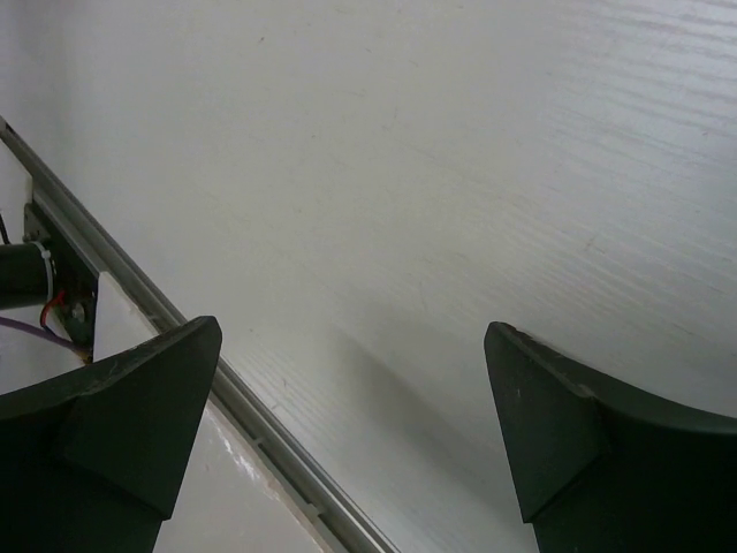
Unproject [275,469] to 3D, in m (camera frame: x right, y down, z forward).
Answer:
(-0.055, 0.110, 0.264)

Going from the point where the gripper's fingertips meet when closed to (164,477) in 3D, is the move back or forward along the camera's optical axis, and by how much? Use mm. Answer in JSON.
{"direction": "back", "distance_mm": 36}

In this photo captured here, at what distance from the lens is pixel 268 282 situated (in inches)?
9.75

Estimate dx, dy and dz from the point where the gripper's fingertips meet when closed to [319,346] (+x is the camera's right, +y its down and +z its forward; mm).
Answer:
(-18, 15, 77)

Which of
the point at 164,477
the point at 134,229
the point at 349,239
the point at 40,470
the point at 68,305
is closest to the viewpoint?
the point at 40,470

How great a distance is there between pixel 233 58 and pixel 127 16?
13.7 cm

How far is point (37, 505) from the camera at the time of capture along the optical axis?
0.231ft

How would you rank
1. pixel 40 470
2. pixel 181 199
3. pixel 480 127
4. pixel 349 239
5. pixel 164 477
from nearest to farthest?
pixel 40 470
pixel 164 477
pixel 480 127
pixel 349 239
pixel 181 199

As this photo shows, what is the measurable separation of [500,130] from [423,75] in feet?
0.129

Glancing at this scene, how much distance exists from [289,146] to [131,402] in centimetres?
15.7

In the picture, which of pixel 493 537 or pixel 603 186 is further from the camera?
pixel 493 537

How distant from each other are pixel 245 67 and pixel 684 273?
0.220 m

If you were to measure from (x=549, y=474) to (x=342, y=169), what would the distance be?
5.83 inches

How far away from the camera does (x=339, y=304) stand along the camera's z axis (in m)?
0.214

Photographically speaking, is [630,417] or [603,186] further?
[603,186]

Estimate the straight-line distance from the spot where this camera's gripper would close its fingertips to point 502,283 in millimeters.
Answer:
57

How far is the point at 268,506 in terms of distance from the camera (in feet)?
0.870

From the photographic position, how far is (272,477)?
262 millimetres

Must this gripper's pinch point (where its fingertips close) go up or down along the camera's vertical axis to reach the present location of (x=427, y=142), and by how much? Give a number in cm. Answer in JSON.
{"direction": "up", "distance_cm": 7.0}

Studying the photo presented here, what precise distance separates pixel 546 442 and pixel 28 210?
594 millimetres

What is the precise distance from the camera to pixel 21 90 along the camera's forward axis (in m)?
0.491

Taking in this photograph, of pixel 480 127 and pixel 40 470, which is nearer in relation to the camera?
pixel 40 470

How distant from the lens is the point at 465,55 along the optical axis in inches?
6.20

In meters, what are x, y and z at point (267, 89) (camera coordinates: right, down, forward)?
(-0.051, -0.098, 0.228)

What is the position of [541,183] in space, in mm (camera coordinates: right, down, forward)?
(56, -32, 147)

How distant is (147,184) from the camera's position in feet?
1.071

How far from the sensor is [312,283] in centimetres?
22.5
